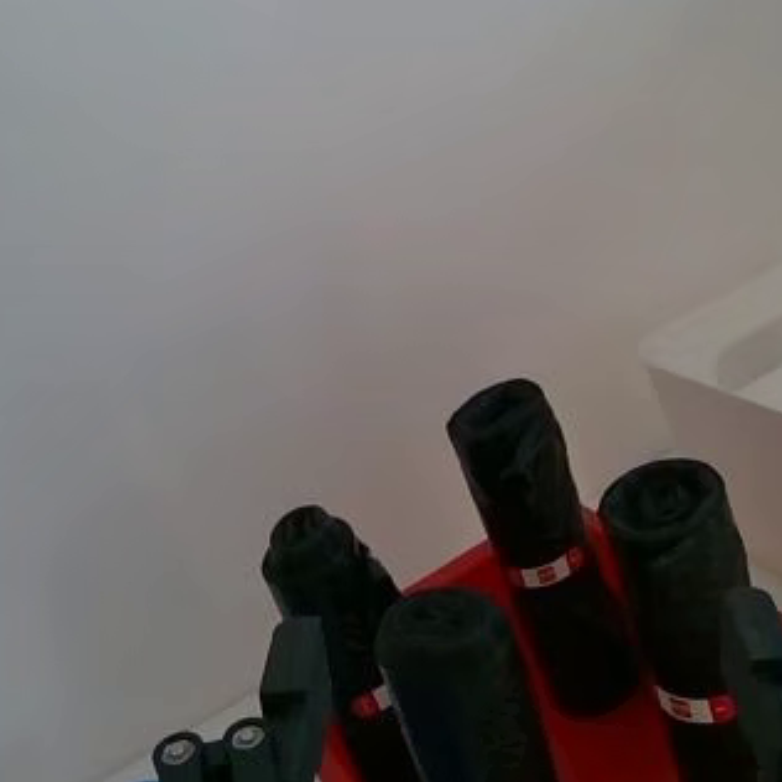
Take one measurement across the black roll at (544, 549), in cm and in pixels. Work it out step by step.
True span ~ 3.7 cm
Edge pixels: (504, 565), (585, 534)
Span in pixels = sqrt((585 - 504)**2 + (565 - 534)**2) = 87 px
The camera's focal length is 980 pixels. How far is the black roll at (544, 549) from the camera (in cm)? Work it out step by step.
Distance from the camera = focal length * true span / span in pixels = 980 * 3.7 / 87 = 41.7 cm
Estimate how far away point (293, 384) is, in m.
0.526
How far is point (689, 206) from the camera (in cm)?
63.2
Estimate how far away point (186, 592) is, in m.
0.517
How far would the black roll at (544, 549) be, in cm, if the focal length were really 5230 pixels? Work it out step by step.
Distance from the camera = focal length * true span / span in pixels = 5230 * 3.7 / 87 = 222.4 cm
